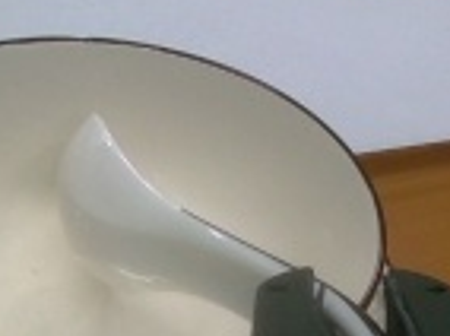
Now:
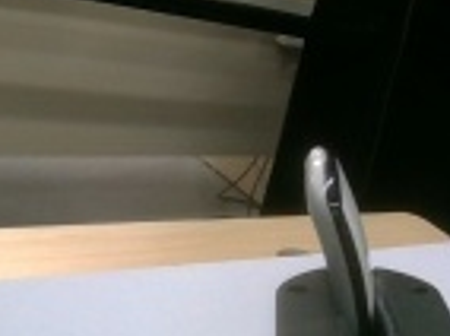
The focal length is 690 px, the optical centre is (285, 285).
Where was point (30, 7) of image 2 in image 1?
out of view
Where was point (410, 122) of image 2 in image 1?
out of view
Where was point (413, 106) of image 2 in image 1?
out of view
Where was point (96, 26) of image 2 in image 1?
out of view
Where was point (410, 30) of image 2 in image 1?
out of view
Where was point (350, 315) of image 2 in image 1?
on the gripper
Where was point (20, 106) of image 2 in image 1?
out of view
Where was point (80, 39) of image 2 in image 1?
out of view
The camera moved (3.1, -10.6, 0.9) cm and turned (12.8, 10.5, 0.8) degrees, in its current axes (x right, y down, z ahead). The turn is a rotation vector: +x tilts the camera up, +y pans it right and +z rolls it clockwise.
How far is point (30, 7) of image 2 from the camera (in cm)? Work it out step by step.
Same point in image 1: out of view, so can't triangulate
Estimated depth ≈ 138.0 cm
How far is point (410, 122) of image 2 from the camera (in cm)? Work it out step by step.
Same point in image 1: out of view, so can't triangulate
Estimated depth ≈ 157.8 cm
